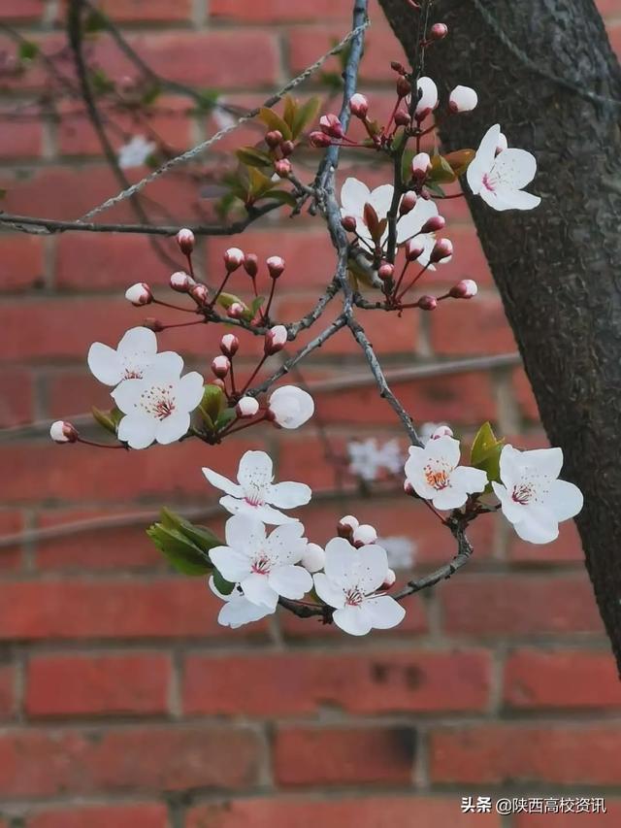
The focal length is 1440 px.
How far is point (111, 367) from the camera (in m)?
0.660
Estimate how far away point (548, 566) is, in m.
1.136
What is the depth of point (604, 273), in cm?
71.2
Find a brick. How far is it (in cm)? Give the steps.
Pixel: (335, 682)
Opposite edges: (186, 685), (486, 679)
Size in the image = √((486 - 186)² + (685 - 679)²) = 300 px
True size ≈ 23.8 cm
Distance from the camera = focal length × true size / size in the image = 1440 × 23.8 / 300 = 114.2 cm
